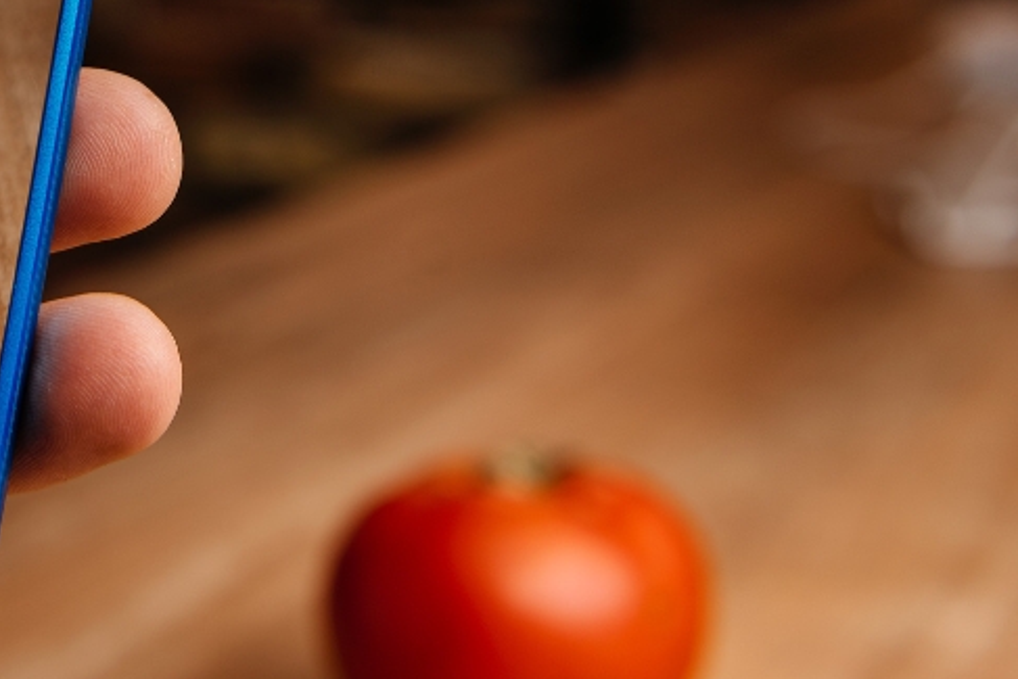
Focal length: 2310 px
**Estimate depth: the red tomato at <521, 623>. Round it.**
Around 0.37 metres

